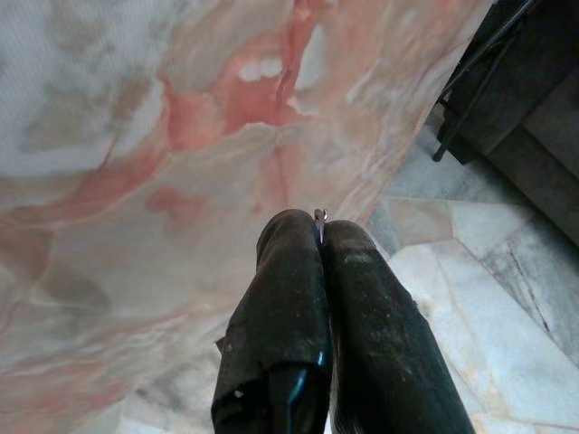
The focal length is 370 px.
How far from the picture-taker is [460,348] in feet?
2.608

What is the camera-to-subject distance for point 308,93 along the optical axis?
0.580 feet

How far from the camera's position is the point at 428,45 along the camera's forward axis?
0.212m

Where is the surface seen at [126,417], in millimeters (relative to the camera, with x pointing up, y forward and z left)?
(-355, 629, 279)

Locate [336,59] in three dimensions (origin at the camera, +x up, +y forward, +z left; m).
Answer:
(0.072, 0.170, -0.023)

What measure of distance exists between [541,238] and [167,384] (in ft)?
3.235

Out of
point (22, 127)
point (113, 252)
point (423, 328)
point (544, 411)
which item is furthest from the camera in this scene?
point (544, 411)

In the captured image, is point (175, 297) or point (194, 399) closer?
point (175, 297)

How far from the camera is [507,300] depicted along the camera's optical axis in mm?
869

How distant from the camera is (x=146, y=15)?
0.344 feet

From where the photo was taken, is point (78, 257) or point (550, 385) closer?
point (78, 257)

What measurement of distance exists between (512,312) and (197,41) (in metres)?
0.973

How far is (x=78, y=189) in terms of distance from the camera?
13.8 centimetres

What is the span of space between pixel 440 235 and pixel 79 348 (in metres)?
0.865

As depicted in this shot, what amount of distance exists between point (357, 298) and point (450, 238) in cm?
95.7

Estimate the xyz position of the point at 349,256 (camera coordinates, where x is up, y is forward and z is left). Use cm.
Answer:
(-0.8, 7.1, -1.2)

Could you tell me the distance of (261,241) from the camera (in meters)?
0.090

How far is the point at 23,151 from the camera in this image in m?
0.114

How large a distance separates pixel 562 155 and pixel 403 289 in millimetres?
978

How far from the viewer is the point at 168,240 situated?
0.667 feet

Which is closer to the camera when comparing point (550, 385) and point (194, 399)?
point (194, 399)

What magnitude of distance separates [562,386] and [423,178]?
0.570m

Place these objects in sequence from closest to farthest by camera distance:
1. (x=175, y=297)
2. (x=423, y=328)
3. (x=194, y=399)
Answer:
(x=423, y=328) < (x=175, y=297) < (x=194, y=399)
